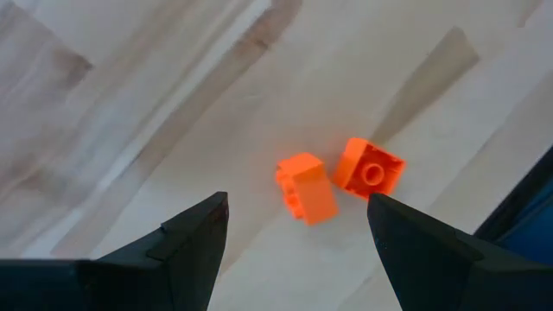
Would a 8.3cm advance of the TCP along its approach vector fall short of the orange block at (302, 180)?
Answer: no
